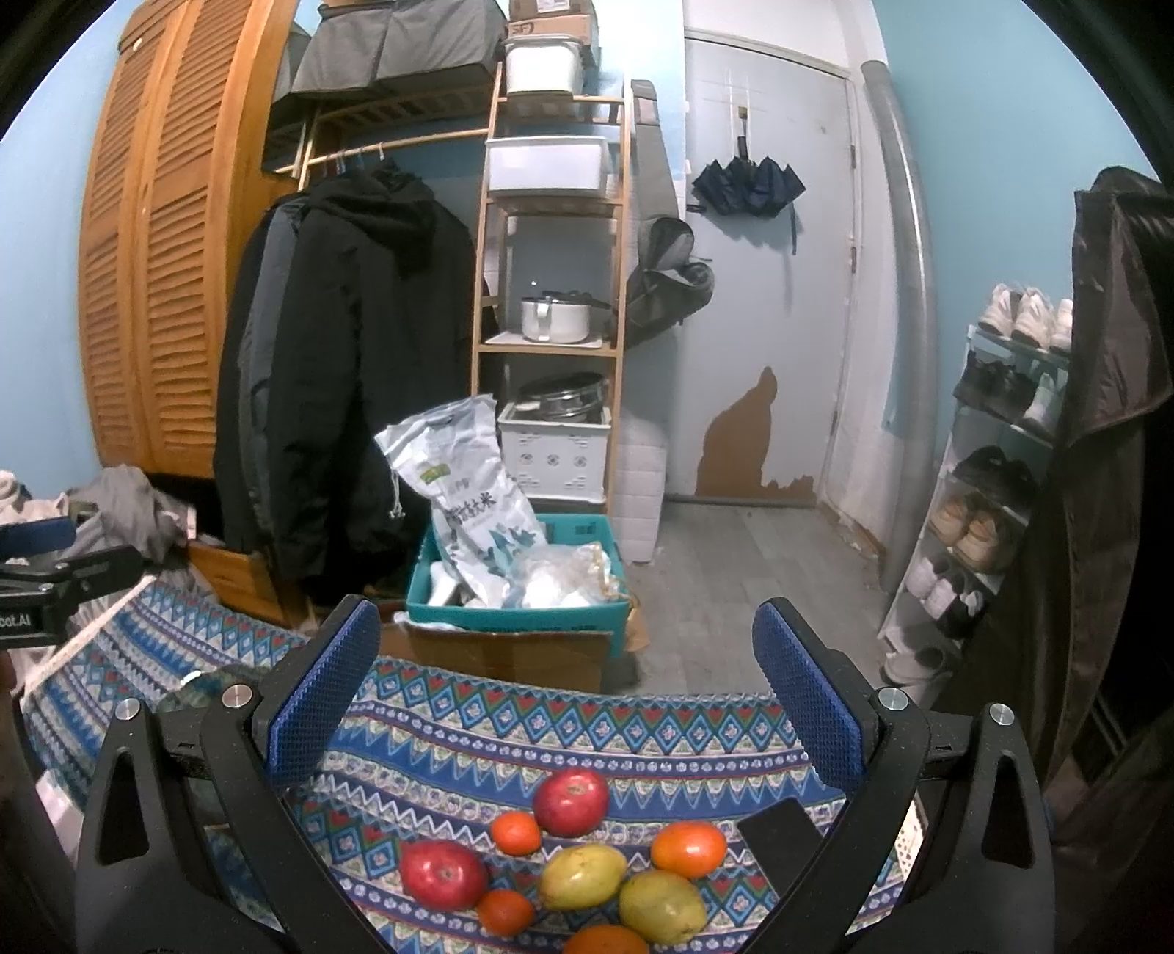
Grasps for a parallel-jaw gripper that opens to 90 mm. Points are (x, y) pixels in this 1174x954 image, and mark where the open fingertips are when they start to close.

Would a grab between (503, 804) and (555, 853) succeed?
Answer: Yes

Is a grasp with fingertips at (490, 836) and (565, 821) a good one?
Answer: No

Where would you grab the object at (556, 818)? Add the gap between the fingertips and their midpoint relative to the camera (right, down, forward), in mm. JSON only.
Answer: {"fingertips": [[531, 781], [567, 848]], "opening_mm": 80, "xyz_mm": [-17, 312, 332]}

